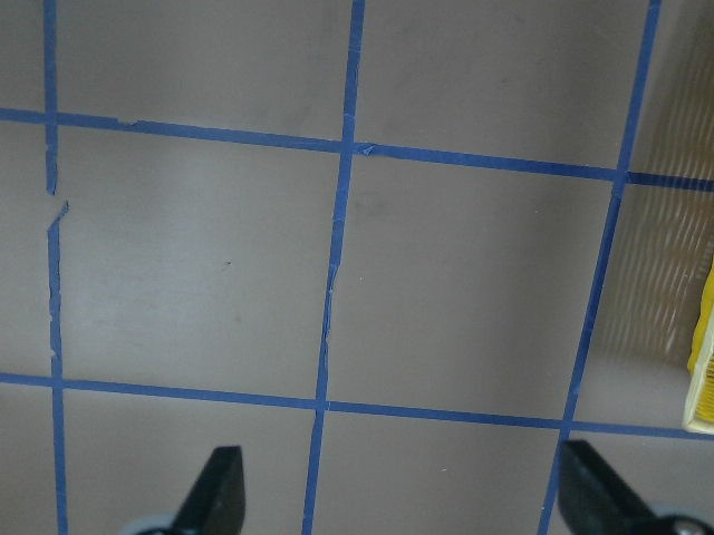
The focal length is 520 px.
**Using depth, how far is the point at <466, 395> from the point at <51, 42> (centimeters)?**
roughly 46.7 centimeters

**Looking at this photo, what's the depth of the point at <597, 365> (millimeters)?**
It's about 488 millimeters away.

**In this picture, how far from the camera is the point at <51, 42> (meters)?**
The camera is 0.412 meters from the point at <51, 42>.

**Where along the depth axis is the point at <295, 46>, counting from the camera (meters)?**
Depth: 0.417 meters.

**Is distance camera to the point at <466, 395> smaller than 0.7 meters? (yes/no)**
yes

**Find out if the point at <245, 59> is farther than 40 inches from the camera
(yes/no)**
no

